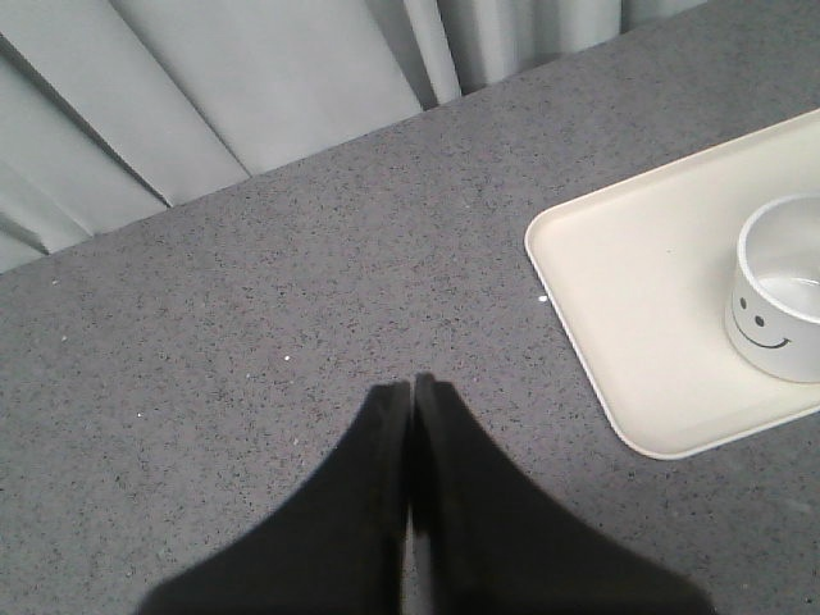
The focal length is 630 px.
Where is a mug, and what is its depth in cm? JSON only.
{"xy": [773, 306], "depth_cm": 35.8}
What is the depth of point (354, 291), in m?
0.54
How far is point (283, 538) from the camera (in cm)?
6.7
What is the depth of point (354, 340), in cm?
51.4
